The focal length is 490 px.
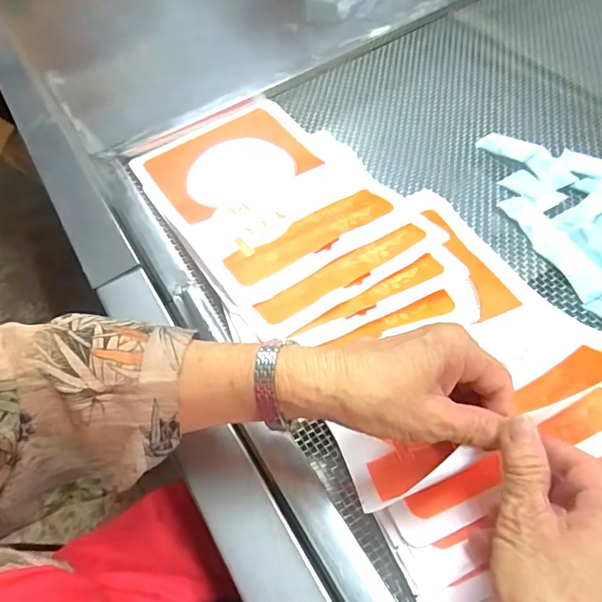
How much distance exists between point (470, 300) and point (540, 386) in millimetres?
93

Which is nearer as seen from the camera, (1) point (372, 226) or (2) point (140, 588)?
(2) point (140, 588)

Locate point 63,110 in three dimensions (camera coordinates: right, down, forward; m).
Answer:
(-0.372, -0.299, 0.768)

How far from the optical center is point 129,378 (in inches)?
11.05

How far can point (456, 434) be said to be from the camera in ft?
0.893

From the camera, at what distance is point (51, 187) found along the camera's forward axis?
56.2cm

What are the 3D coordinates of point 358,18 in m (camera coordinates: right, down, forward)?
(0.098, -0.481, 0.834)

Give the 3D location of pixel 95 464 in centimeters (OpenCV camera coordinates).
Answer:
(-13.5, 10.7, 32.1)

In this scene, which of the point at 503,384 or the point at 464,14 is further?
the point at 464,14

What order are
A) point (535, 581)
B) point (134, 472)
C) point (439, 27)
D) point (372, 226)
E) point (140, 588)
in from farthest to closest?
1. point (439, 27)
2. point (372, 226)
3. point (140, 588)
4. point (134, 472)
5. point (535, 581)

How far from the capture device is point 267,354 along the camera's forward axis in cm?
27.9

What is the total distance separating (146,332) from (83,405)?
54mm

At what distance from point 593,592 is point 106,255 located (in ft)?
1.479

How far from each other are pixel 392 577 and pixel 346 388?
137mm

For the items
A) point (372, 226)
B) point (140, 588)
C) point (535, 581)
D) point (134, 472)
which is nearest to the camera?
point (535, 581)

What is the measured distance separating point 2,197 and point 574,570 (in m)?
1.900

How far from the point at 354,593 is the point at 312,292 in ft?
0.719

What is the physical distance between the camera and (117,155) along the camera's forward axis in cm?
57.5

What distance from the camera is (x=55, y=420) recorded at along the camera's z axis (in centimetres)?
29.5

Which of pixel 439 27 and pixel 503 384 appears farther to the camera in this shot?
pixel 439 27

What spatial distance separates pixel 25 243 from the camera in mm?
1653

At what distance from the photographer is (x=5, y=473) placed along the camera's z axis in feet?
0.920

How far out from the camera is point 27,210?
165.8cm
